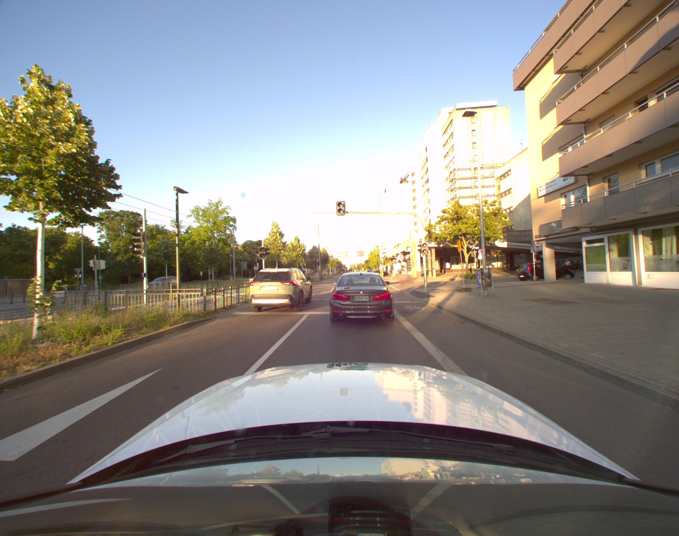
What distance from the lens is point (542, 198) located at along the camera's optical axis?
17019mm

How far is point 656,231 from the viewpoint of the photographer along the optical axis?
36.8 feet

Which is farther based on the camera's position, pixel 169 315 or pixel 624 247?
pixel 624 247

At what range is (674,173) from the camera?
32.7 ft

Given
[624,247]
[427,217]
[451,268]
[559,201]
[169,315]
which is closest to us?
[169,315]

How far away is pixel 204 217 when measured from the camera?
62.4m

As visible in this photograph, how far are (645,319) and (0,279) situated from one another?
55.7m

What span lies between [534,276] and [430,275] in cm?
1858

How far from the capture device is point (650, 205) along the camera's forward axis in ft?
30.9

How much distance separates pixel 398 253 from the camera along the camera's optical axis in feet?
203

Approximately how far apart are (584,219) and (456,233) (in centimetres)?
1790

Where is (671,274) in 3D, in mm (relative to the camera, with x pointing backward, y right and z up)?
(-10384, 13376, -326)

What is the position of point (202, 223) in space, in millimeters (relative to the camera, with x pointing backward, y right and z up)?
(-63511, -35426, 10733)

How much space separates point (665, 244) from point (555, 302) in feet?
23.8

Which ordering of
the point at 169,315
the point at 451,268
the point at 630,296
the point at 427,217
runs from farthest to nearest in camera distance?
the point at 427,217 > the point at 451,268 > the point at 630,296 > the point at 169,315

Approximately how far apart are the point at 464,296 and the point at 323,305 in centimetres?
667

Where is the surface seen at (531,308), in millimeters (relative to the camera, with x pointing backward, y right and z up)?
(-7818, 5753, -1285)

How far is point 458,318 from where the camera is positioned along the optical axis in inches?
306

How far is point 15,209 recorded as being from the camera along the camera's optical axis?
5.86 m

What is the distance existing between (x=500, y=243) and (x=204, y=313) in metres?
38.4

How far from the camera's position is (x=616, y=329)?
511 cm

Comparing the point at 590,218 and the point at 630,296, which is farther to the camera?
the point at 590,218

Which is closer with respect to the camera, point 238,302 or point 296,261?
point 238,302
